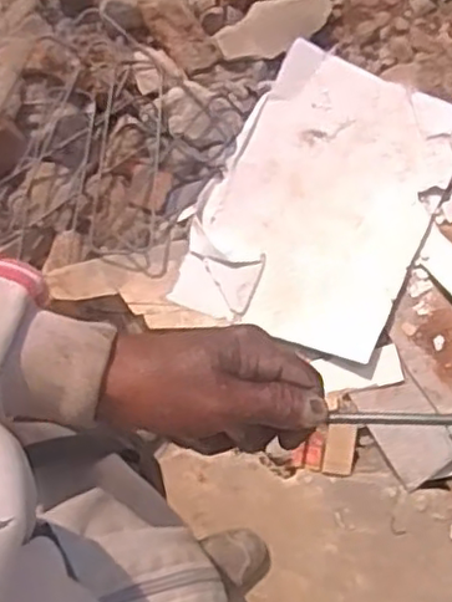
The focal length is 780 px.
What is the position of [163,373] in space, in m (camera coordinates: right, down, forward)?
(-0.032, 0.038, 0.409)

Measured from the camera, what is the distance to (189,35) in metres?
1.642

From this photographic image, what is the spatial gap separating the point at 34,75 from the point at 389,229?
76.2cm

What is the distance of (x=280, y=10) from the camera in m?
1.635

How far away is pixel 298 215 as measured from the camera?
5.102 feet

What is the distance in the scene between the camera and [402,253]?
1.499m

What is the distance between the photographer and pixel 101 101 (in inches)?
63.37

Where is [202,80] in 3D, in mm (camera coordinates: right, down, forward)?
(-48, -461, 1641)

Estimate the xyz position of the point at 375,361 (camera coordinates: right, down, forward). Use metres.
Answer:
(0.282, 0.114, 1.446)

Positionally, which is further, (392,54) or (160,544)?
(392,54)

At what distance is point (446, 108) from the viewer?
1590 millimetres

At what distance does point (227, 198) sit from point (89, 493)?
1138 millimetres

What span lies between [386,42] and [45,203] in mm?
781

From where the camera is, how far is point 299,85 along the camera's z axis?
1602 millimetres

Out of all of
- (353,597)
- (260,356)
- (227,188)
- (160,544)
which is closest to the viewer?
(260,356)

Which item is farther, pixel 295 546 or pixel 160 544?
pixel 295 546

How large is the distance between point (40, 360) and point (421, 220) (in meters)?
1.237

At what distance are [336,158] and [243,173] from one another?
0.192m

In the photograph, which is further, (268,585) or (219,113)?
(219,113)

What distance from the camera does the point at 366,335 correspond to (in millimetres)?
1451

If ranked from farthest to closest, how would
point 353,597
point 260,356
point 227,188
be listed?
point 227,188, point 353,597, point 260,356

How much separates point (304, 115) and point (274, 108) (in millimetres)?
63

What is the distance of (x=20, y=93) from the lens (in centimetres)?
153.5
